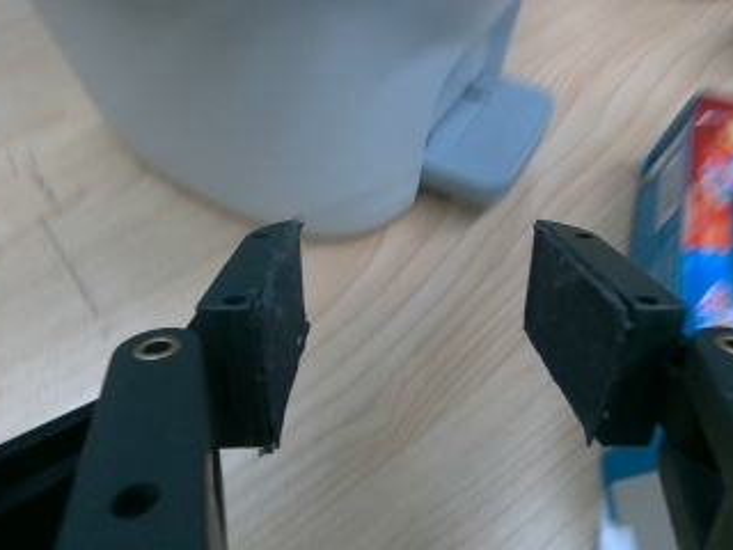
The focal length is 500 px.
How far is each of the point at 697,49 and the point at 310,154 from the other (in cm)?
26.5

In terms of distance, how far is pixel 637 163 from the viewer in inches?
9.42

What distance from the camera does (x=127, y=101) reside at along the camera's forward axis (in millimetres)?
193

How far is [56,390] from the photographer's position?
18.2 cm

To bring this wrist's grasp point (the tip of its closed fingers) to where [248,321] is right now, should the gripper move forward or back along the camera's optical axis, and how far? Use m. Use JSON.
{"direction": "back", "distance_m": 0.030}

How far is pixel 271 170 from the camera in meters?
0.18

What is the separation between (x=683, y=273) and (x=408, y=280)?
0.10 m

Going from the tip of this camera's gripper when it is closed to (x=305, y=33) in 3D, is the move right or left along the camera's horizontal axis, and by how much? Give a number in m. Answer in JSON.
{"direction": "left", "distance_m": 0.024}

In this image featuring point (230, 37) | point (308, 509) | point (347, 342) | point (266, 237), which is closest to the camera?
point (266, 237)

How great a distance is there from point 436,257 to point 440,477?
0.09 metres

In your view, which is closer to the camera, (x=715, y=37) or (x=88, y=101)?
(x=88, y=101)

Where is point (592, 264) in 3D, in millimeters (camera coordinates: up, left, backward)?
(2, -40, -88)

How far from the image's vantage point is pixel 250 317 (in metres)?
0.08

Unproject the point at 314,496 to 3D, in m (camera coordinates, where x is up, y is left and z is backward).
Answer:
(-0.072, 0.017, -0.162)

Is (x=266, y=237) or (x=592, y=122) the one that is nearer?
(x=266, y=237)

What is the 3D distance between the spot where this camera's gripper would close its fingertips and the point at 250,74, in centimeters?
7.9

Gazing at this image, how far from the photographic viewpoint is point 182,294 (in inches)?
8.02

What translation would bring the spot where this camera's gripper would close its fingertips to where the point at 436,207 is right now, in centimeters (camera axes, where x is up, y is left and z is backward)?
(2.6, -2.3, -11.8)

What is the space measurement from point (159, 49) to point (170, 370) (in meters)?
0.12

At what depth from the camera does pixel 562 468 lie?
0.17 metres

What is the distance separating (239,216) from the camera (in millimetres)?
221

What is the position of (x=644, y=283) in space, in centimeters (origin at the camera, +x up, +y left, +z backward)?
(-0.1, -4.6, -8.1)

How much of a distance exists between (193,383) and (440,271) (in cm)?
15.2

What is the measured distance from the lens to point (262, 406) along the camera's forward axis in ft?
0.27

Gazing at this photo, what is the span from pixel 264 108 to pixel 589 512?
0.17 metres

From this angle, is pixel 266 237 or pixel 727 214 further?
pixel 727 214

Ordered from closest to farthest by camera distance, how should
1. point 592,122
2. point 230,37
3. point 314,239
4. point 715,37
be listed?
point 230,37
point 314,239
point 592,122
point 715,37
